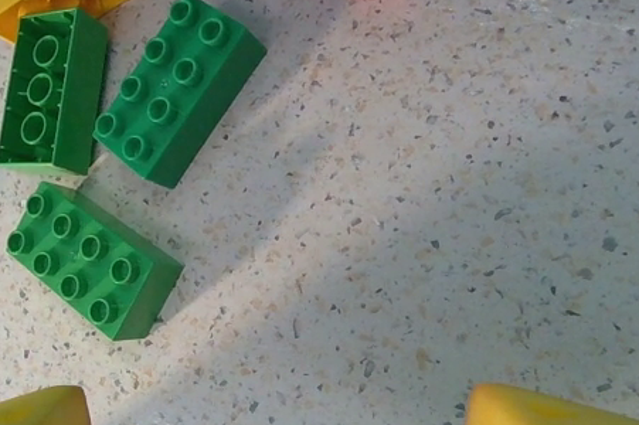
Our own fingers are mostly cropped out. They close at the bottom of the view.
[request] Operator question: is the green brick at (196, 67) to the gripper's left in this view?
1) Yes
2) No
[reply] 1) Yes
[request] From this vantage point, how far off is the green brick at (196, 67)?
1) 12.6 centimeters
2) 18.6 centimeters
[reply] 2) 18.6 centimeters
